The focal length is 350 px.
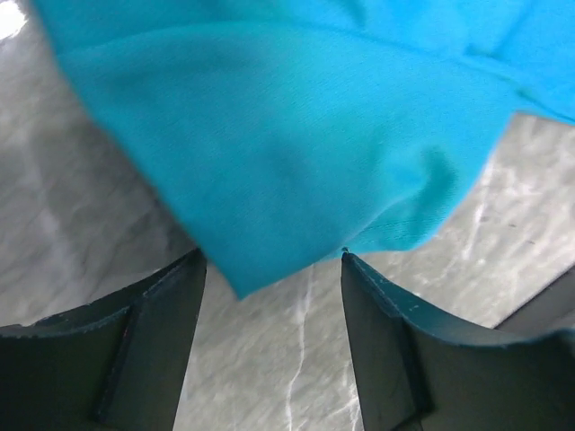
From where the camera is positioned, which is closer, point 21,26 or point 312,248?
point 21,26

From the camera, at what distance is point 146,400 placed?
3.53 inches

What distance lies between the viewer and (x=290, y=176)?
0.420 ft

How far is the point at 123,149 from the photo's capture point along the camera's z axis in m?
0.12

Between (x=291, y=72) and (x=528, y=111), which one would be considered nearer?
(x=291, y=72)

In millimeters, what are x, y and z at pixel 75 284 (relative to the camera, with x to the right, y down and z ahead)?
(-81, 25, 133)

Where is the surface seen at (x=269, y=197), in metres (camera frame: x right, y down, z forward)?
(-0.006, -0.007, 0.128)

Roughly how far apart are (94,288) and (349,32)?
0.14m

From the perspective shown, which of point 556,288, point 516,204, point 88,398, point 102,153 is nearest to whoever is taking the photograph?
point 88,398

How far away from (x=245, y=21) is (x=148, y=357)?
0.10 meters

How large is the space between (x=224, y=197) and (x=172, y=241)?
3.6 centimetres

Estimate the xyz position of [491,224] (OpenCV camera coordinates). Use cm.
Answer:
(14.5, 0.5, 24.6)

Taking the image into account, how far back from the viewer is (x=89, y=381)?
0.06 metres

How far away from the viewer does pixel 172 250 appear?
145mm

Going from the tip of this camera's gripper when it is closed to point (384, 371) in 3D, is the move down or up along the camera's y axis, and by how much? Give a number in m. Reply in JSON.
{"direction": "down", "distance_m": 0.019}

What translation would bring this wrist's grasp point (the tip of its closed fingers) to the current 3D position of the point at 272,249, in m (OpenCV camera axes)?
(0.001, -0.006, -0.018)

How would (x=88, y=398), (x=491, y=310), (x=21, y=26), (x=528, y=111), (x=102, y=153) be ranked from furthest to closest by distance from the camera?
(x=491, y=310)
(x=528, y=111)
(x=102, y=153)
(x=21, y=26)
(x=88, y=398)

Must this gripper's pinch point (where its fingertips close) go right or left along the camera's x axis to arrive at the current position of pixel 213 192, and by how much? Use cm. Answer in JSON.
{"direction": "left", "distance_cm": 1.9}

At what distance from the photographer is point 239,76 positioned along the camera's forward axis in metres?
0.11

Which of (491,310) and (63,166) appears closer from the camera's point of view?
(63,166)

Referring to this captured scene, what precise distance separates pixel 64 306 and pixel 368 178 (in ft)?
0.42

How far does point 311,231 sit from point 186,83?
0.07m

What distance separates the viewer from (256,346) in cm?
19.3

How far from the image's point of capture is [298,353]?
0.21 meters

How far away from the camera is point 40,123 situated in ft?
0.35

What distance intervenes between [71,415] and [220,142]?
84 millimetres

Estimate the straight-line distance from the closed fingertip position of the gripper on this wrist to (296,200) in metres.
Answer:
0.03
